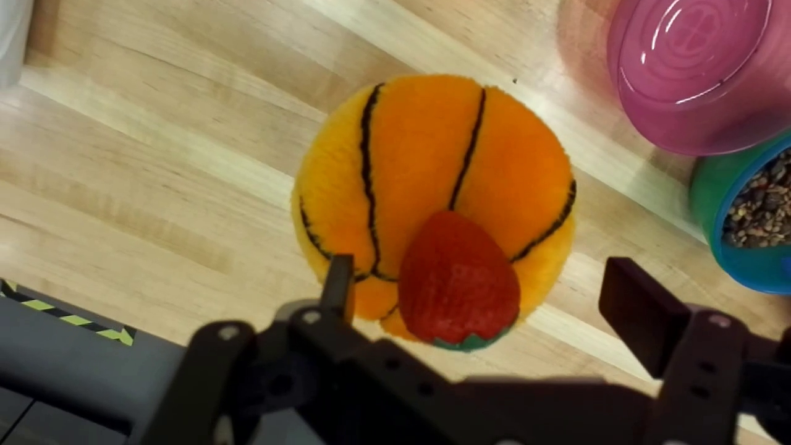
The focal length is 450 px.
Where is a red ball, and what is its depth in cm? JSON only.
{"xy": [458, 281], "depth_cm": 14.8}
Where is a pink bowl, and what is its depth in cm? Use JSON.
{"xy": [692, 74], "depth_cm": 27.5}
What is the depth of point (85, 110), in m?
0.296
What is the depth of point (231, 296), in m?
0.375
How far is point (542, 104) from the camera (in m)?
0.288
